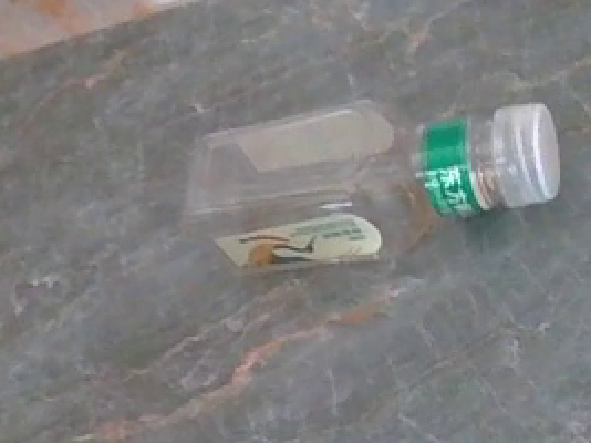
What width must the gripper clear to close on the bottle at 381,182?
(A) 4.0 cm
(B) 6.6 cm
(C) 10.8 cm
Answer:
(B) 6.6 cm
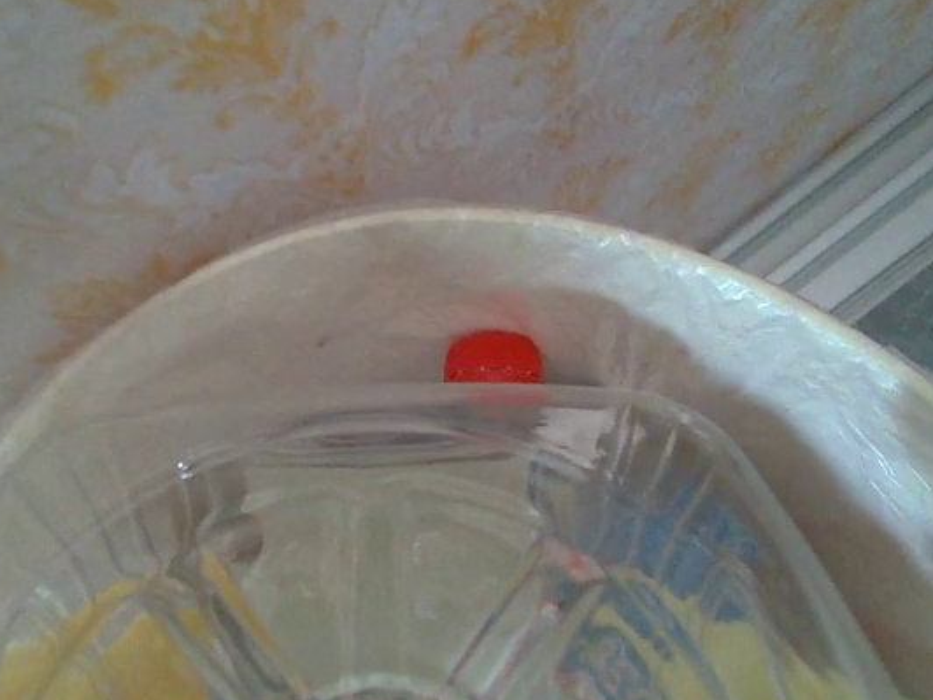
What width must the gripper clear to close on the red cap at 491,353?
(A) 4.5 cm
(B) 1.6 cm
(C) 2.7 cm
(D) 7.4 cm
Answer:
(B) 1.6 cm
